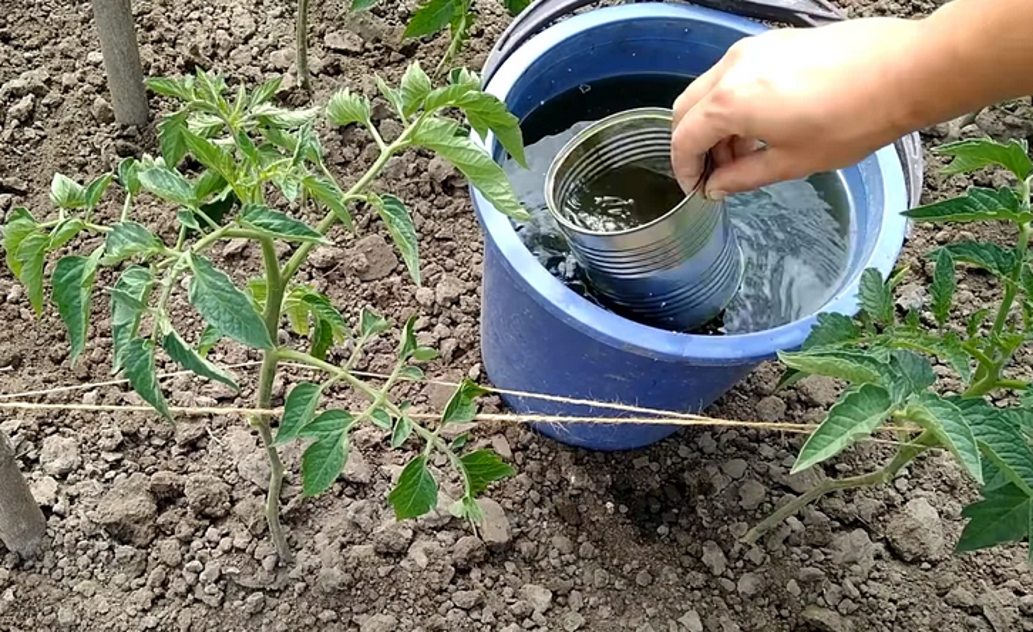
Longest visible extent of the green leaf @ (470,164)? 0.085 m
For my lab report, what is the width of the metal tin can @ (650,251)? 0.111 m
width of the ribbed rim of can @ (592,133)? 0.108 m
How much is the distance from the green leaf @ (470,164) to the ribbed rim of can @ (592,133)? 0.212 m
